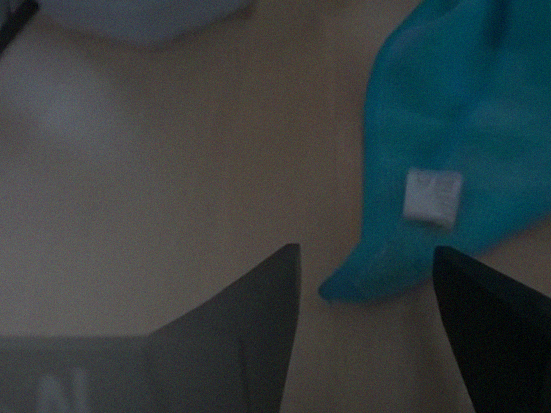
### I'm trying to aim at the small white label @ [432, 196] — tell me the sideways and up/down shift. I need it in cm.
Right: 2.1 centimeters, up: 1.7 centimeters

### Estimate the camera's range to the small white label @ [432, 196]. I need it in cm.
Approximately 11.6 centimeters

